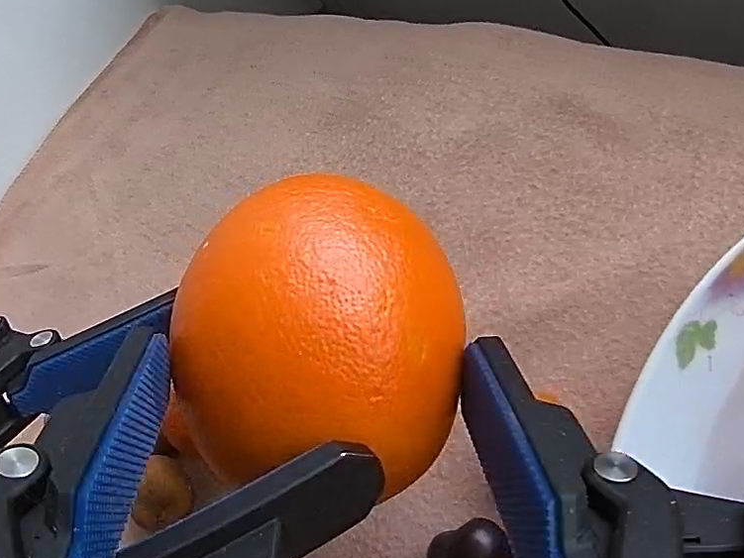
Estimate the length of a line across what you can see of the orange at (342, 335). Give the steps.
Physical size ≈ 5.8 cm
Edge pixels: (171, 318), (463, 347)
Size in pixels = sqrt((463 - 171)^2 + (347 - 318)^2) = 293 px
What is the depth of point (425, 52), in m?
0.282
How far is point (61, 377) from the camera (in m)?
0.139
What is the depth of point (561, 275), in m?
0.190
